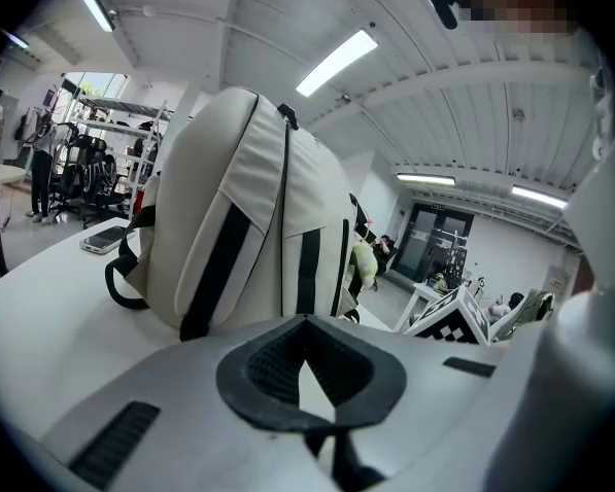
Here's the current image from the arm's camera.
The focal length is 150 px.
distance from the spot at pixel x=422, y=222 to the bag at x=249, y=209 is roughly 18.8 feet
From the spot at pixel x=202, y=275 to the spot at pixel x=393, y=134 it is 11.3 feet.
The depth of the bag at x=249, y=209 is 0.5 feet.
The depth of the spot at pixel x=368, y=144 minus the depth of the spot at pixel x=260, y=143 comes out to 9.1 feet.
For the spot at pixel x=422, y=222 versus the spot at pixel x=393, y=134, the deeper object is the spot at pixel x=422, y=222.
The camera is separated from the spot at pixel x=306, y=221 by 0.6 feet.
